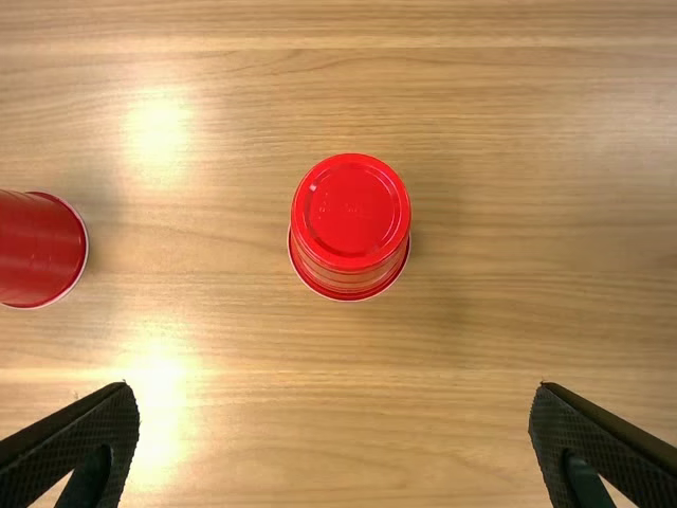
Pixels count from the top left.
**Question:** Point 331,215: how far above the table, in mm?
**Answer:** around 112 millimetres

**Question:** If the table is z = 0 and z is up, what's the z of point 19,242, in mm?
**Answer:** around 59 millimetres

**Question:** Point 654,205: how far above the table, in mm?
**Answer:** around 0 millimetres

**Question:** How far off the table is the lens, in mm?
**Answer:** around 324 millimetres

